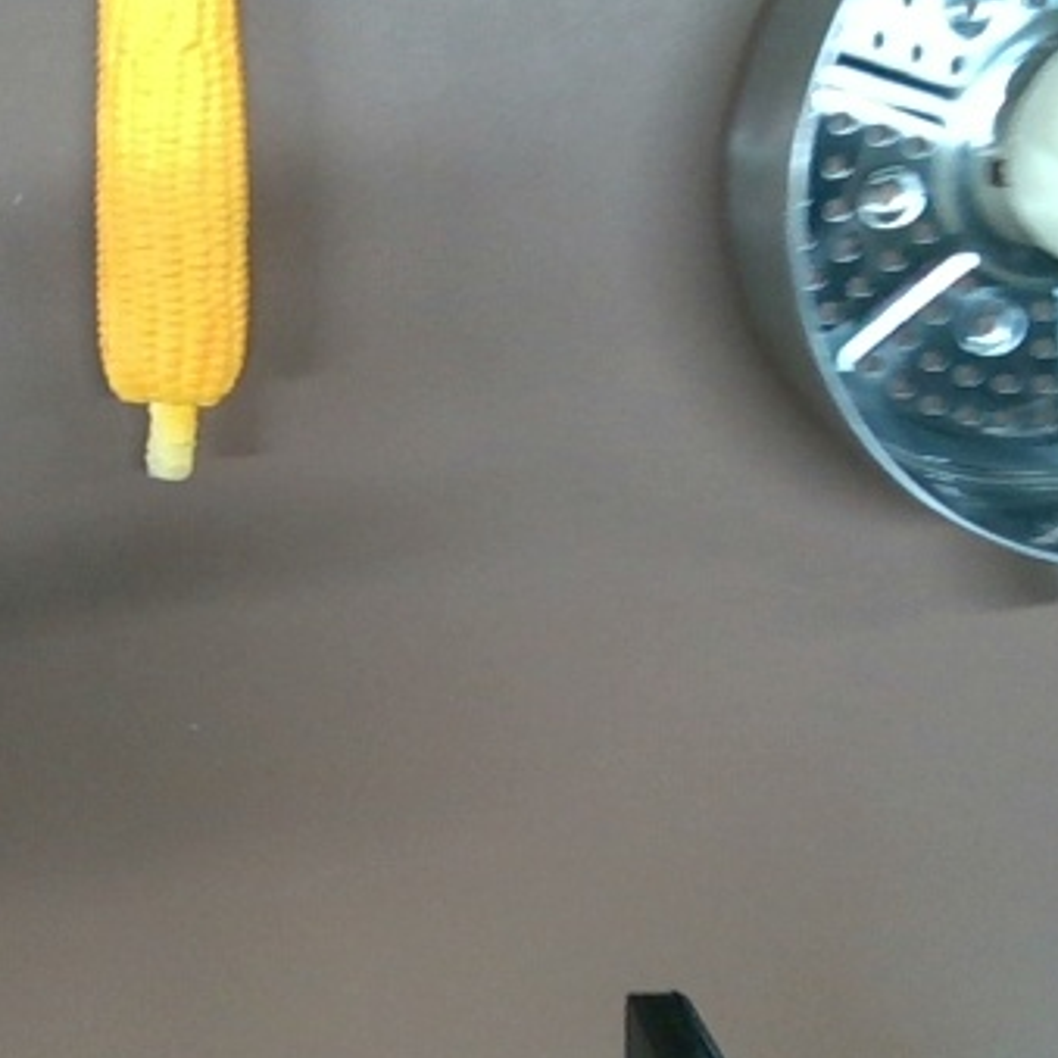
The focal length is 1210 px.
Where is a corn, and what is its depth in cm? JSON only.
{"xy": [170, 39], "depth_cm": 36.5}
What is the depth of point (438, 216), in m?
0.41
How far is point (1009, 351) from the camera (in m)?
0.42
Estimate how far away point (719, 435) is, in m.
0.44
